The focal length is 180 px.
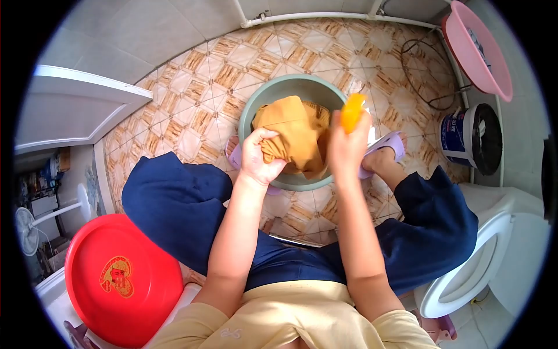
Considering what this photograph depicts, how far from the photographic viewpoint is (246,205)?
0.311 m

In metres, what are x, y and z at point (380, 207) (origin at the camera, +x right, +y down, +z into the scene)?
(0.391, 0.111, 0.647)

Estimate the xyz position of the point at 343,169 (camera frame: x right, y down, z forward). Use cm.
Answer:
(9.2, -1.6, 26.5)

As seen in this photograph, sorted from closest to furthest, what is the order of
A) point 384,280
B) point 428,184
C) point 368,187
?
point 384,280
point 428,184
point 368,187

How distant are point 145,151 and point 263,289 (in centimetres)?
83.0

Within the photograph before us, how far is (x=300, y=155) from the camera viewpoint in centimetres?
30.8

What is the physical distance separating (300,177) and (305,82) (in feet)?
1.282

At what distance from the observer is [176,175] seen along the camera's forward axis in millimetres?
299

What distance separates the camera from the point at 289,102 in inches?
10.83

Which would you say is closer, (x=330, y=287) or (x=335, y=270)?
(x=330, y=287)

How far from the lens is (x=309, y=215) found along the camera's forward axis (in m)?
0.666

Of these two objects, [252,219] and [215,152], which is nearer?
[252,219]

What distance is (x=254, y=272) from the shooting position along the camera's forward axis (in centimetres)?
34.2

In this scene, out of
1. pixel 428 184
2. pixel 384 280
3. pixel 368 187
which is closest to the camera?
pixel 384 280

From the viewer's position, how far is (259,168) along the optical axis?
313mm

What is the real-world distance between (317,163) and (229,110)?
0.443 meters

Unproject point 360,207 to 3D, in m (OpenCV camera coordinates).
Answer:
(0.130, 0.046, 0.283)

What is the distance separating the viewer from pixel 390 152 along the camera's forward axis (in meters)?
0.514

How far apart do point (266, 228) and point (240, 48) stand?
29.05 inches

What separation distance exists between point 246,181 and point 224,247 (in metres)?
0.125

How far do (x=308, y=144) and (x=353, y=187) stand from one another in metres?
0.104

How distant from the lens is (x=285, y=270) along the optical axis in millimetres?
331
